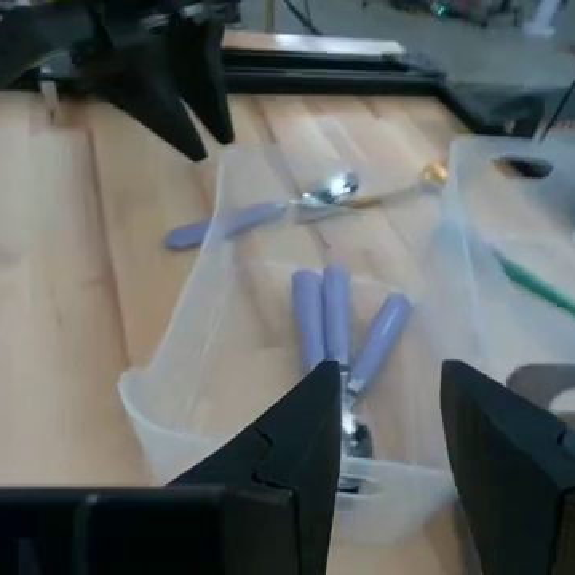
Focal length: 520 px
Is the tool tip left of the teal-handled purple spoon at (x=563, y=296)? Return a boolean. true
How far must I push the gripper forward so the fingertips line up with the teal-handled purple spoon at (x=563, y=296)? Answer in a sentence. Projected onto the approach axis, the distance from the fingertips to the teal-handled purple spoon at (x=563, y=296) comes to 10.1 inches.
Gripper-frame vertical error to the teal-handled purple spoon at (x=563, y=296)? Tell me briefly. Shift 3.2 inches down.
